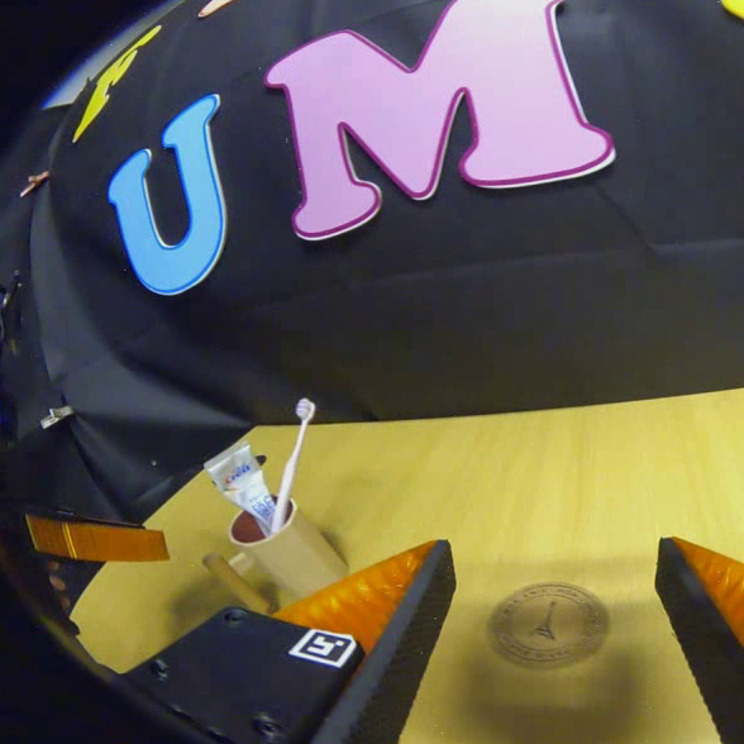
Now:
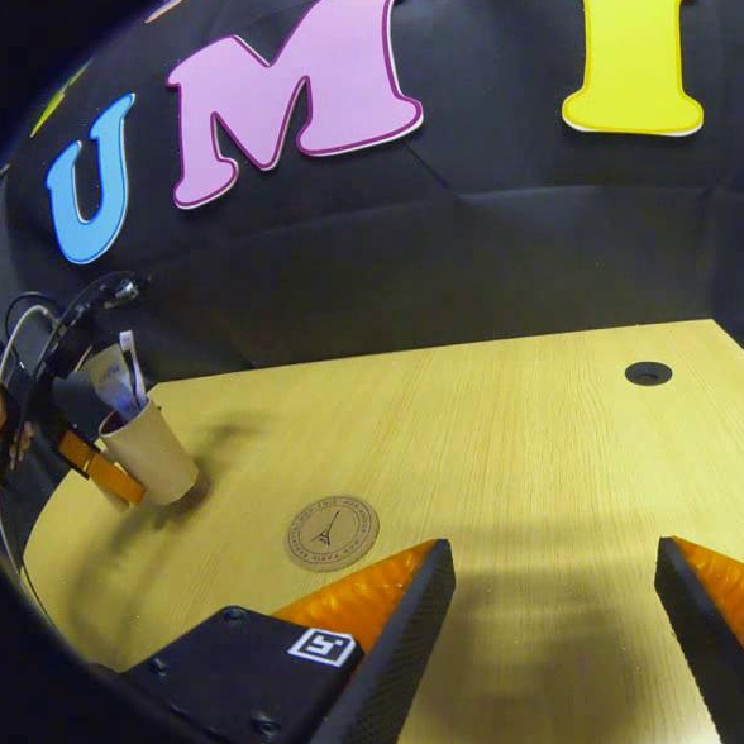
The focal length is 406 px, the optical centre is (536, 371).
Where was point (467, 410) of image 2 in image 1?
[676, 482]
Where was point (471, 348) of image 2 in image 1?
[646, 406]
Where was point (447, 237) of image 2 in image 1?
[635, 289]
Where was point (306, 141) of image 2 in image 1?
[473, 168]
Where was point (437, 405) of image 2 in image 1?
[639, 476]
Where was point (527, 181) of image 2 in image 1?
[721, 232]
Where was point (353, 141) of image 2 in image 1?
[533, 173]
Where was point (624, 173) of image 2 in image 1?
out of view
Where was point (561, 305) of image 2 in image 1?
[740, 361]
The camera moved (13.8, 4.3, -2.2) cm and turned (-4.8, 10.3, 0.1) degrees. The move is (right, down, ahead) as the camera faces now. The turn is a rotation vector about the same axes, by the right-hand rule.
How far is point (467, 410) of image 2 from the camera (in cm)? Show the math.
Match in image 1: (676, 482)
Lens distortion: too large to triangulate
Depth ≈ 41.1 cm
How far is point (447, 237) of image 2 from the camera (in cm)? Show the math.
Match in image 1: (635, 289)
Lens distortion: too large to triangulate
Depth ≈ 45.6 cm
